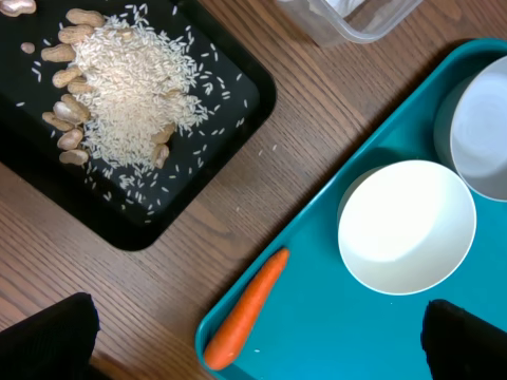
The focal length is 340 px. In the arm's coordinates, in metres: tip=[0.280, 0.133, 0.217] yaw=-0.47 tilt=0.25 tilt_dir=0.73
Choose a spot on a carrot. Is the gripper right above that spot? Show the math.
Carrot: pixel (225, 346)
Where the gripper would land: (236, 173)
Offset right in the image ≈ -0.012 m
Offset up in the image ≈ -0.160 m
Image right, in the arm's axes = (cos(yaw), sin(yaw)) = (cos(-0.47), sin(-0.47)) = (0.892, -0.453)
Image up, in the arm's axes = (-sin(yaw), cos(yaw)) = (0.453, 0.892)
Move = offset right · image right + offset up · image up = -0.012 · (0.892, -0.453) + (-0.160) · (0.453, 0.892) = (-0.083, -0.137) m
Target = tip + move = (0.280, 0.133) + (-0.083, -0.137) = (0.197, -0.004) m
Distance to move = √((-0.083)² + (-0.137)²) = 0.160 m
Lined up (within 0.02 m)? 0.160 ≥ 0.02, so no
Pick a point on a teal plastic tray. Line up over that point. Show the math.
Teal plastic tray: pixel (336, 331)
Where the gripper would land: (236, 173)
Offset right in the image ≈ 0.104 m
Offset up in the image ≈ -0.169 m
Image right, in the arm's axes = (cos(yaw), sin(yaw)) = (cos(-0.47), sin(-0.47)) = (0.892, -0.453)
Image up, in the arm's axes = (-sin(yaw), cos(yaw)) = (0.453, 0.892)
Move = offset right · image right + offset up · image up = 0.104 · (0.892, -0.453) + (-0.169) · (0.453, 0.892) = (0.016, -0.198) m
Target = tip + move = (0.280, 0.133) + (0.016, -0.198) = (0.296, -0.065) m
Distance to move = √(0.016² + (-0.198)²) = 0.199 m
Lined up to begin with (within 0.02 m)? 0.199 ≥ 0.02, so no
